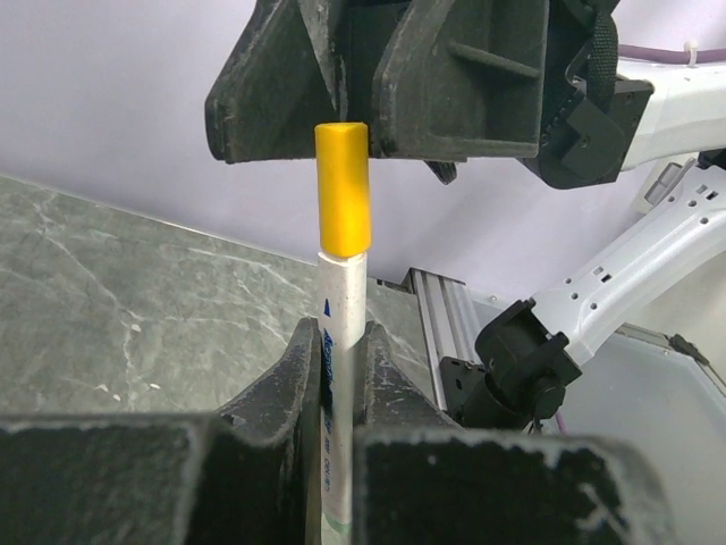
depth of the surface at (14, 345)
approximately 41.5 cm
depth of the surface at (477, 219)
approximately 71.0 cm
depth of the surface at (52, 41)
approximately 57.3 cm
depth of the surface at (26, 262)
approximately 49.6 cm
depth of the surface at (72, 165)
approximately 65.5 cm
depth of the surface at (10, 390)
approximately 38.2 cm
